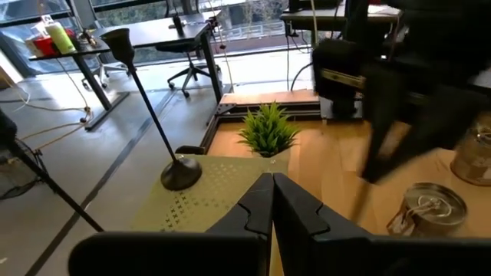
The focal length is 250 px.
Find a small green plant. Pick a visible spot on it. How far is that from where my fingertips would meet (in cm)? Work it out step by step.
Where the fingertips would meet: at (270, 184), depth ≈ 11.0 cm
Small green plant: at (268, 133), depth ≈ 49.4 cm
Ahead = object depth − fingertip depth = 49.4 − 11.0 = 38.4 cm
Right of the fingertips ≈ 3.2 cm
Down from the fingertips ≈ -3.3 cm
Distance = √(ahead² + right² + down²) = √(38.4² + 3.2² + (-3.3)²) = 38.7 cm
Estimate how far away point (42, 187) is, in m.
2.048
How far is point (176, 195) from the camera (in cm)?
39.0
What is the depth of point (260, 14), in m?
3.225
